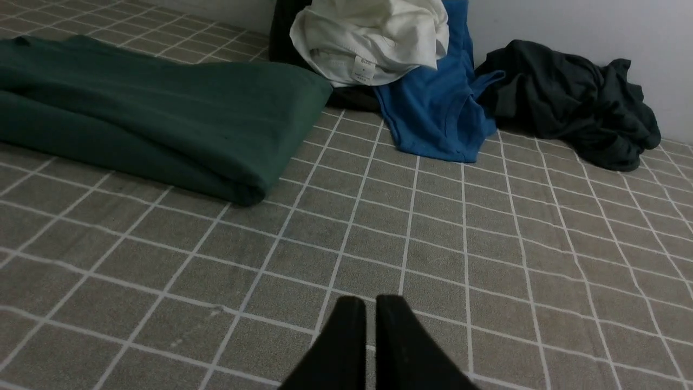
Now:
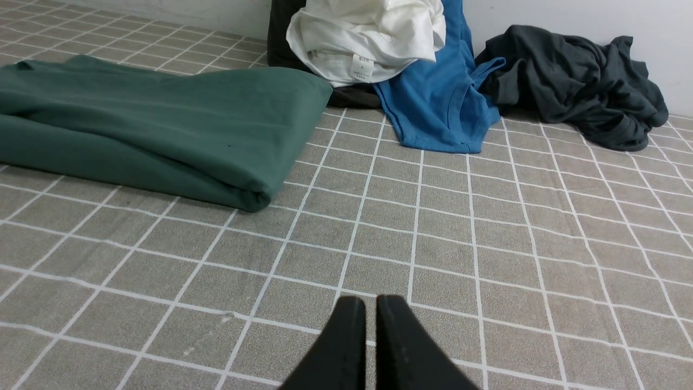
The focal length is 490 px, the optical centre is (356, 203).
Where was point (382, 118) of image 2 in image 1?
[380, 121]
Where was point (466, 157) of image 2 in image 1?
[462, 166]
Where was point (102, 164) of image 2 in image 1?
[96, 148]
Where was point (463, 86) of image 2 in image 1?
[462, 96]
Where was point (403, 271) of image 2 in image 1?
[394, 275]
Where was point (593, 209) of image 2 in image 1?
[583, 226]
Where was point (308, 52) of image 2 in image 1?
[311, 50]
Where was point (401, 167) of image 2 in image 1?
[396, 171]
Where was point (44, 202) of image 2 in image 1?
[35, 182]
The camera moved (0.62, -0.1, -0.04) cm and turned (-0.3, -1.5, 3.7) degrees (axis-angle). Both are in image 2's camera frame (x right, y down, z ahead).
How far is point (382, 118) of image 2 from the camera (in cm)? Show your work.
In image 1: (380, 121)
Lens distortion: small
Without the rotation = (380, 121) rotated by (0.3, 1.5, -3.7) degrees = (387, 116)
Shift in x = 387 - 382 = 5 px, too small to triangulate
Depth by eye ≈ 57.2 cm
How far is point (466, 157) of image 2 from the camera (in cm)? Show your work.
In image 1: (462, 166)
Lens distortion: small
Without the rotation = (462, 166) rotated by (0.3, 1.5, -3.7) degrees = (473, 156)
Shift in x = 473 - 466 = 7 px, too small to triangulate
Depth by eye ≈ 51.6 cm
